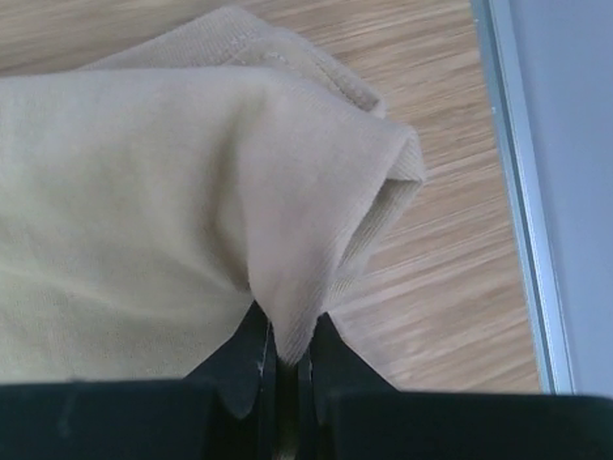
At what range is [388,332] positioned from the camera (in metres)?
0.18

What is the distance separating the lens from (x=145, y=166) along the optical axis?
0.13 metres

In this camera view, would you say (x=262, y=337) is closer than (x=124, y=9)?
Yes

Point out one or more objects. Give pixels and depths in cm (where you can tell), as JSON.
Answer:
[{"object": "beige t-shirt", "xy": [76, 235], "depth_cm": 14.1}, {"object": "metal rail", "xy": [514, 157]}]

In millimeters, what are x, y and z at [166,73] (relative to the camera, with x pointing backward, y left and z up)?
(-130, 35, 39)

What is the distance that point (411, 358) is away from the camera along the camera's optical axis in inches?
7.40

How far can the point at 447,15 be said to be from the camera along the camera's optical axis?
0.17 meters

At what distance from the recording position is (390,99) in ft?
0.57

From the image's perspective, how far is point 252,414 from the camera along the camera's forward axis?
0.238 ft

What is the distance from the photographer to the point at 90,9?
0.15 meters

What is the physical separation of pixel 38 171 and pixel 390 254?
4.44 inches

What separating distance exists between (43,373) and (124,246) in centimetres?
4.8

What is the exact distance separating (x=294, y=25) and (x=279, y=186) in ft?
0.21

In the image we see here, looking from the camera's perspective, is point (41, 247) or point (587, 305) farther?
point (587, 305)

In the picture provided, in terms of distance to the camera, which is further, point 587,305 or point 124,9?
point 587,305

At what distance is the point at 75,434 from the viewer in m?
0.03

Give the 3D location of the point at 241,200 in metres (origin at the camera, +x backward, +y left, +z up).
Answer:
(-0.135, 0.017, 0.008)

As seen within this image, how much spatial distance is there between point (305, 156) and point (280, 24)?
5.7cm
